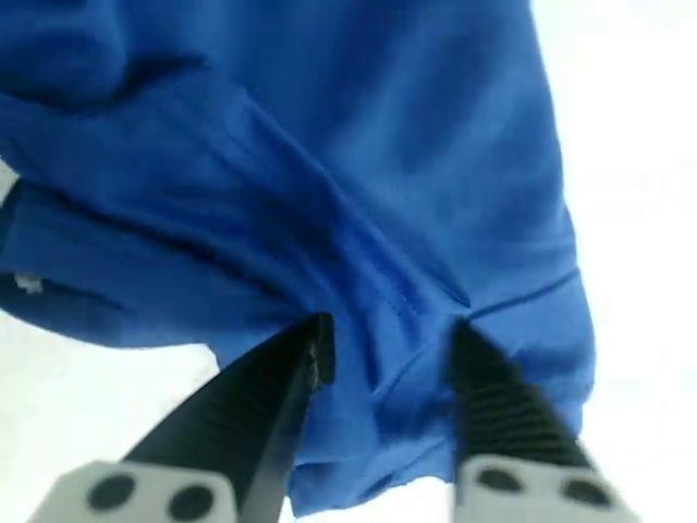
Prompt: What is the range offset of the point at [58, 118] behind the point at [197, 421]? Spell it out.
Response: Three centimetres.

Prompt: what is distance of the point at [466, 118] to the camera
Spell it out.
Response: Thirteen centimetres.

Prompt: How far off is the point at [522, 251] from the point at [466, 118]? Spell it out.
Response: Four centimetres.

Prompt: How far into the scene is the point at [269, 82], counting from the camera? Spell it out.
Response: Thirteen centimetres.

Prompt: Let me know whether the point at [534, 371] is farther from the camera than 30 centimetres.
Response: No.

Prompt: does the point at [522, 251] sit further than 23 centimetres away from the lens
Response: No.

